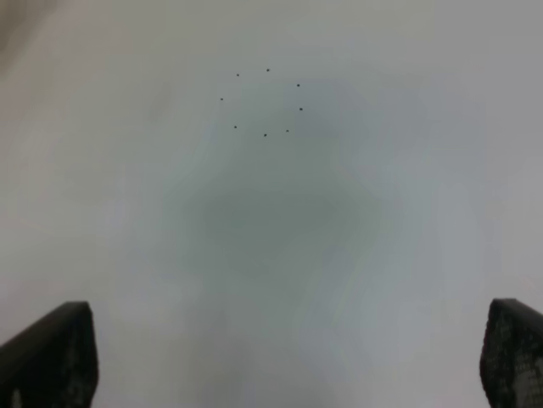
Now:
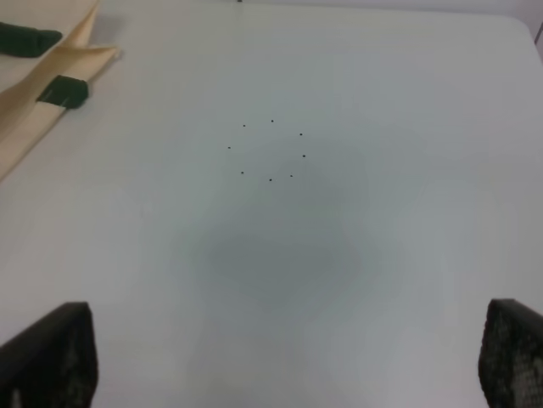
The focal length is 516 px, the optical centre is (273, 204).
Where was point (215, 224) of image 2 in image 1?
[207, 180]
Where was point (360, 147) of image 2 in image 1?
[358, 95]
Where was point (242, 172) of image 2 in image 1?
[235, 125]
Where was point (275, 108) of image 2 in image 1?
[268, 54]
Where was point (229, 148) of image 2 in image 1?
[221, 98]
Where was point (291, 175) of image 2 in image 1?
[286, 127]
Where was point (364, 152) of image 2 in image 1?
[363, 101]
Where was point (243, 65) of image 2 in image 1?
[233, 8]
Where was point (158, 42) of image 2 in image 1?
out of view
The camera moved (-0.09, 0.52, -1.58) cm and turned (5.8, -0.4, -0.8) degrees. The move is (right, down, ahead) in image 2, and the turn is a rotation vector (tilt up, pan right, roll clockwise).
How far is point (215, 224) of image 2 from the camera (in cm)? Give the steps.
In image 1: (207, 180)
Lens distortion: small
Without the rotation = (207, 180) rotated by (-5.8, 0.4, 0.8) degrees = (211, 231)
Shift in y = 231 - 224 = 7 px, too small to triangulate
Estimated depth: about 42.4 cm
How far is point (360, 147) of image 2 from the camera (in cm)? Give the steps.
In image 1: (358, 95)
Lens distortion: small
Without the rotation = (358, 95) rotated by (-5.8, 0.4, 0.8) degrees = (361, 150)
Shift in y = 150 - 147 = 3 px, too small to triangulate
Estimated depth: about 48.4 cm
